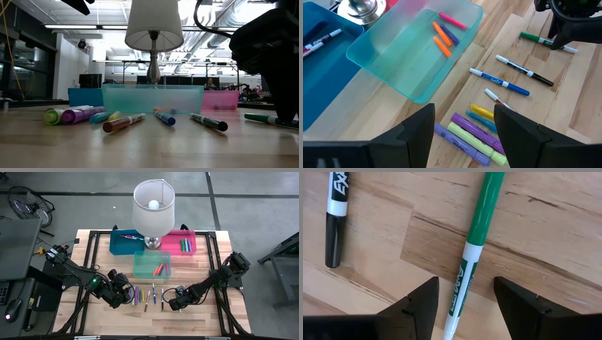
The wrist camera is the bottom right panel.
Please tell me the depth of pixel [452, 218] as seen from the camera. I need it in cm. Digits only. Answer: 9.3
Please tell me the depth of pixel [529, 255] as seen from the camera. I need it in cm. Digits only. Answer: 9.2
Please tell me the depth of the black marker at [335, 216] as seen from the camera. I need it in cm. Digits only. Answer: 9.6
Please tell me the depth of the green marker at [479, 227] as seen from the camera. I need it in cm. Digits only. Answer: 8.5
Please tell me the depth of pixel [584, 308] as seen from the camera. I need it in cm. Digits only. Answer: 9.7
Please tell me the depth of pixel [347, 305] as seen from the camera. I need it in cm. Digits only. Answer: 12.2
